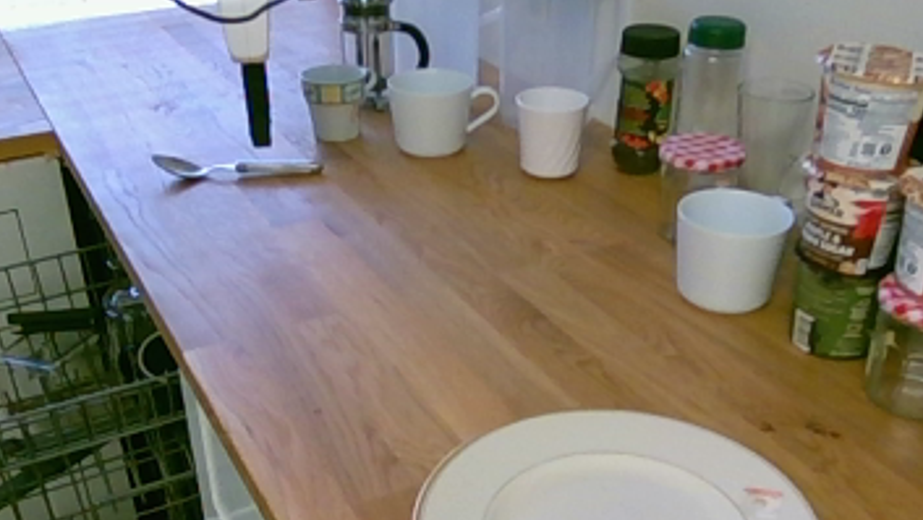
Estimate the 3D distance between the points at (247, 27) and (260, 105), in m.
0.097
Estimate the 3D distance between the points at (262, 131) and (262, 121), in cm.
1.2
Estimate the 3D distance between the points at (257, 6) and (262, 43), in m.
0.032
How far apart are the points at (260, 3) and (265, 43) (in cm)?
3.5
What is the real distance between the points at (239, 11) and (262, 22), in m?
0.023
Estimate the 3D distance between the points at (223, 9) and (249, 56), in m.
0.047
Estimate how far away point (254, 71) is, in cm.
98.0
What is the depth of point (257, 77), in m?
0.984
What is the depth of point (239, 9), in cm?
91.4
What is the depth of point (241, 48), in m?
0.929
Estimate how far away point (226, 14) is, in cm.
91.4
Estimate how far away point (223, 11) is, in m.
0.913
